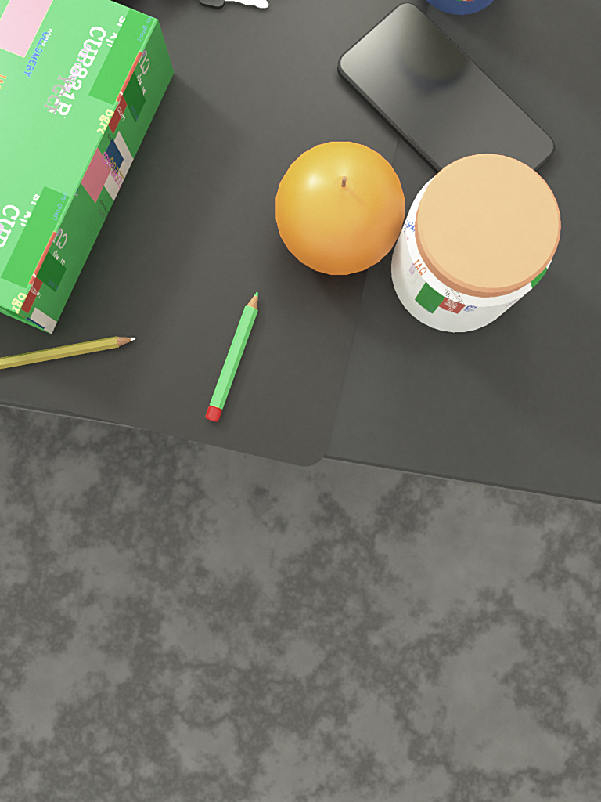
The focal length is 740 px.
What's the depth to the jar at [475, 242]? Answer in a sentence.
The jar at [475, 242] lies at roughly 40.3 centimeters from the camera.

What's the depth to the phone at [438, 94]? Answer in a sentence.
The phone at [438, 94] lies at roughly 50.6 centimeters from the camera.

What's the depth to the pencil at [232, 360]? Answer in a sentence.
The pencil at [232, 360] lies at roughly 48.4 centimeters from the camera.

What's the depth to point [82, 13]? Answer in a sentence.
Point [82, 13] lies at roughly 45.6 centimeters from the camera.

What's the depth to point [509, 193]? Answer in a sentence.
Point [509, 193] lies at roughly 40.6 centimeters from the camera.

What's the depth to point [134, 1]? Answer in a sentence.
Point [134, 1] lies at roughly 52.2 centimeters from the camera.

